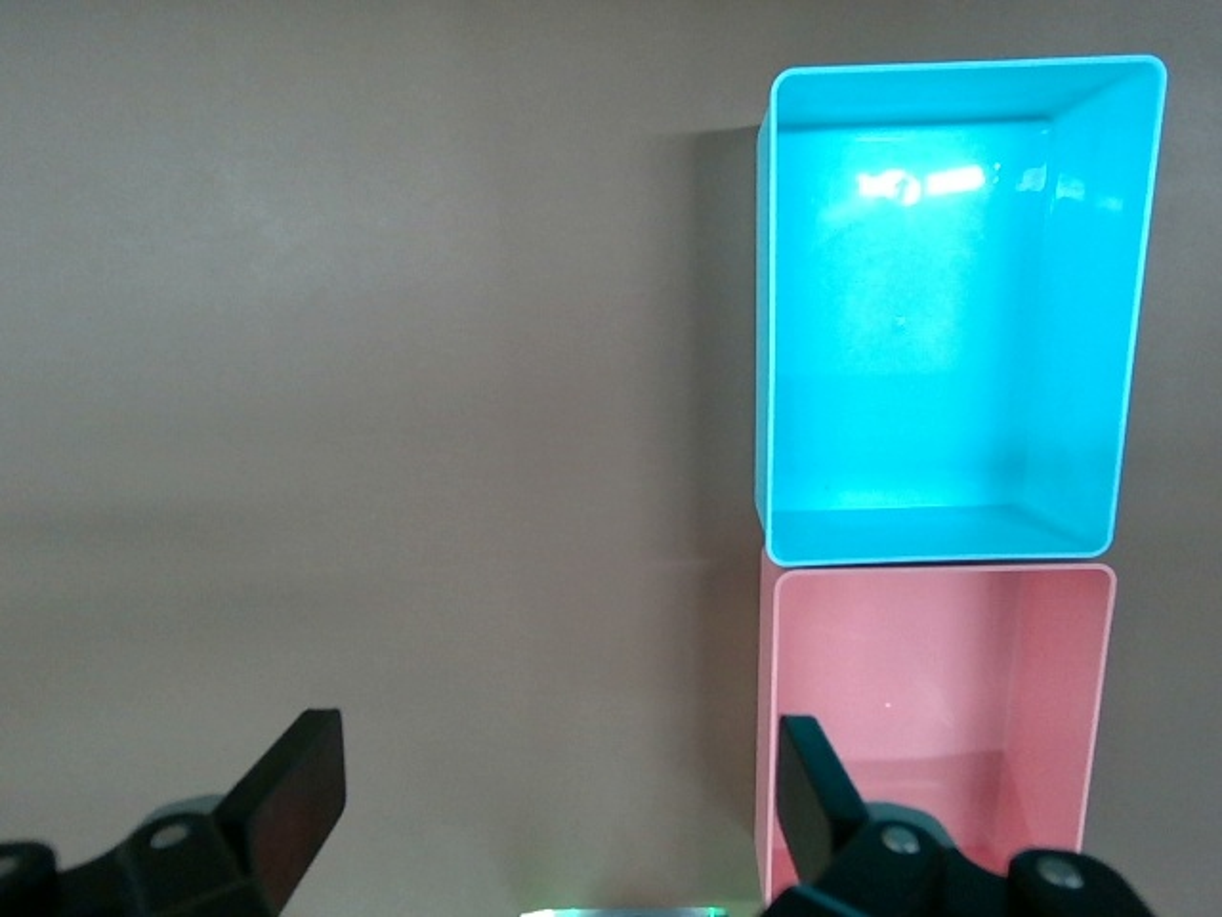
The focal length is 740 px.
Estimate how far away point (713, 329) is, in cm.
57.6
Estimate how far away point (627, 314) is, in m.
0.575
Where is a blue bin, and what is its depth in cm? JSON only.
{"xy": [957, 209], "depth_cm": 55.4}
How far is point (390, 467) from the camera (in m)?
0.604
